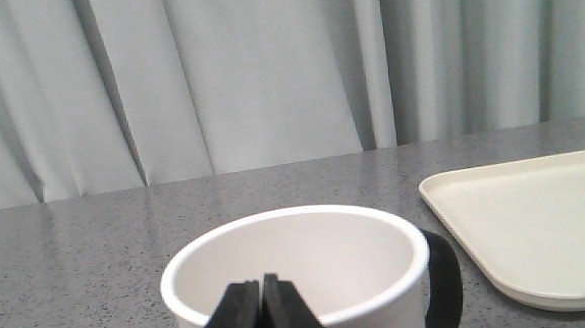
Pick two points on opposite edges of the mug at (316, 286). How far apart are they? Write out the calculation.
True span ≈ 9.7 cm
Edge pixels: (179, 251), (425, 315)
Apparent span = √((425 - 179)² + (315 - 251)²) = 254 px
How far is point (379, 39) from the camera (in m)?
0.591
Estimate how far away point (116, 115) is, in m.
0.626
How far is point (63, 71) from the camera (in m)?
0.591
